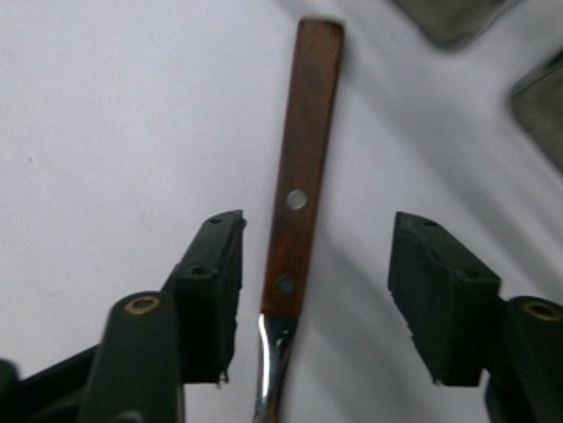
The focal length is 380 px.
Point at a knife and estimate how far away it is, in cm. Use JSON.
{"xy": [319, 39], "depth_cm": 12.3}
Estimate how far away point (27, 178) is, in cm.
13.4
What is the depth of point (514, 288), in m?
0.123
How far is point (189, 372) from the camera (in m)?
0.073
